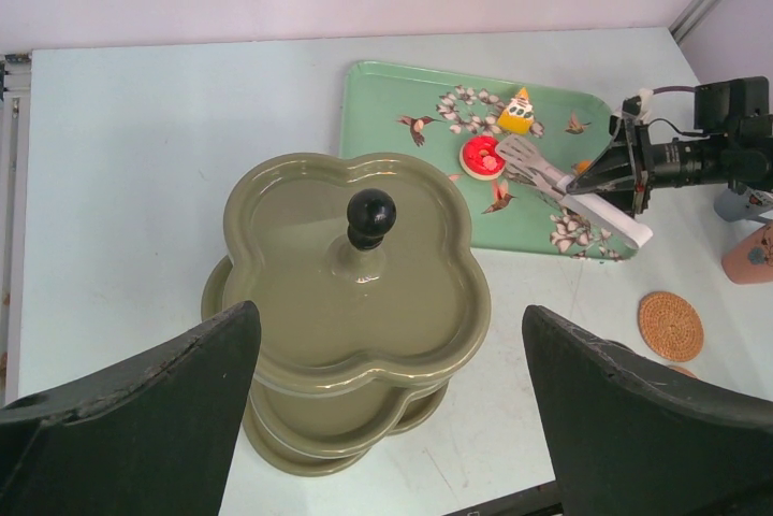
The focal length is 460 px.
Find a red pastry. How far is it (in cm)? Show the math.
Pixel: (480, 161)
Opposite edges: (473, 137), (489, 179)
Apparent size = √((489 − 473)² + (179 − 137)²) = 45 px
Actual size ≈ 6.7 cm
Distance from the camera = focal length × actual size ÷ apparent size = 460 × 6.7 ÷ 45 = 68.5 cm
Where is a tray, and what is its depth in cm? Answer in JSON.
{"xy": [392, 91], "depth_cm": 71.9}
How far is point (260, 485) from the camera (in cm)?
48.8
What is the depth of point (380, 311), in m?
0.316
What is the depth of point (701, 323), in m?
0.662
